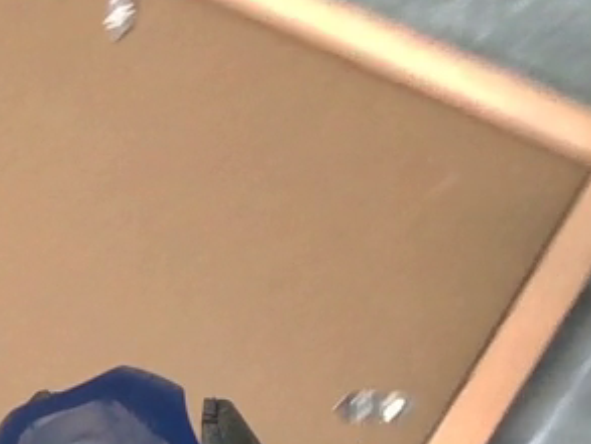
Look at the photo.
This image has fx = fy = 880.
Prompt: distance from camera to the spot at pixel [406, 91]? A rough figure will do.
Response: I'd say 12 inches.

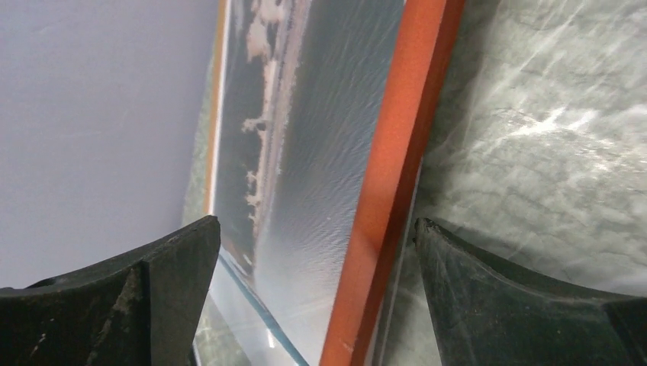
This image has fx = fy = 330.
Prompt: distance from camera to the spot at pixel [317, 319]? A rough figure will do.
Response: I'd say 8 inches.

